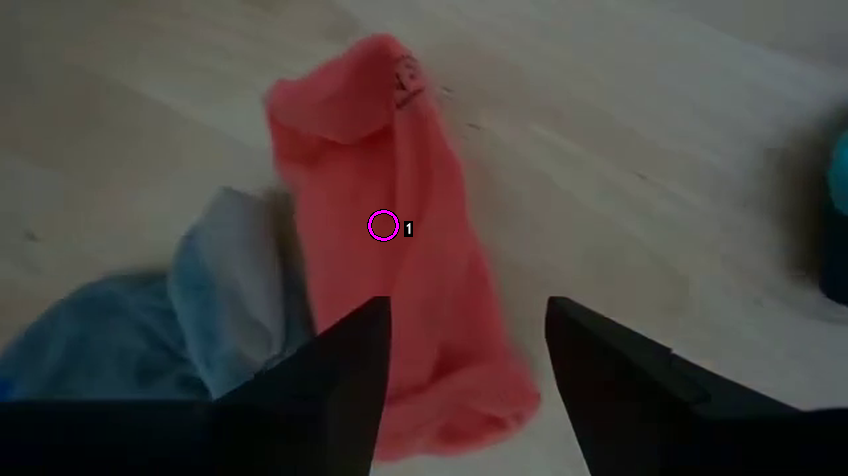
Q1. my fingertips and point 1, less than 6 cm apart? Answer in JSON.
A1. {"value": true}

